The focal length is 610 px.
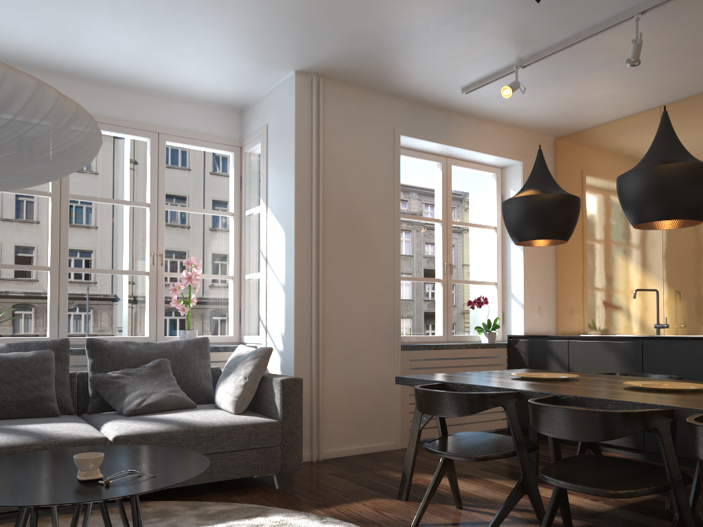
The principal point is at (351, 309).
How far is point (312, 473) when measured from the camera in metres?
3.97

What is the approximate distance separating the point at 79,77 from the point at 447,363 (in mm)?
3567

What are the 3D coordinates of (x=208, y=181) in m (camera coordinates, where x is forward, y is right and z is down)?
(53.79, -12.68, -11.31)

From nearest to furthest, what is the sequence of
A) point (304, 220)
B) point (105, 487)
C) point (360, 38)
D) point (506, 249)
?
point (105, 487) → point (360, 38) → point (304, 220) → point (506, 249)

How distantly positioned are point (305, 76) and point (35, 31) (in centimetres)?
175

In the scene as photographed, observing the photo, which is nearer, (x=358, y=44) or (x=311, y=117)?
(x=358, y=44)

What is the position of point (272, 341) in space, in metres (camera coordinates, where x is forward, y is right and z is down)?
(4.58, -0.60, 0.24)

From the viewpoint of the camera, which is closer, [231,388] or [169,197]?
[231,388]

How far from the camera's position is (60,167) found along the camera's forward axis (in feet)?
6.96

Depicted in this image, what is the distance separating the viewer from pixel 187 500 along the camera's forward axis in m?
3.34

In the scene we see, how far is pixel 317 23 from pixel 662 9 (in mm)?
2012

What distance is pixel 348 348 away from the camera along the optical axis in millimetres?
4533

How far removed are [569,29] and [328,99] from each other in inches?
66.9

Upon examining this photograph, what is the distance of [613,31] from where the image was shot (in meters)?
3.77

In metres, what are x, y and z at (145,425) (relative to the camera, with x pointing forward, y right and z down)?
(3.26, -1.11, 0.63)

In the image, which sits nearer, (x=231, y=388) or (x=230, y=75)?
(x=231, y=388)

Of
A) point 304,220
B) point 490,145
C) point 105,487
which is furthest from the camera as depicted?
point 490,145

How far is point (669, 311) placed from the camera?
4.93 metres

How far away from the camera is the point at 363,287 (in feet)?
15.2

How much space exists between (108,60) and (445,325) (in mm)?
3340

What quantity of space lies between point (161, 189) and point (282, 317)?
1.43 meters

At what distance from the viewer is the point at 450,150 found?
5.27 metres

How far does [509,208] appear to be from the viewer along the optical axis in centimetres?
324
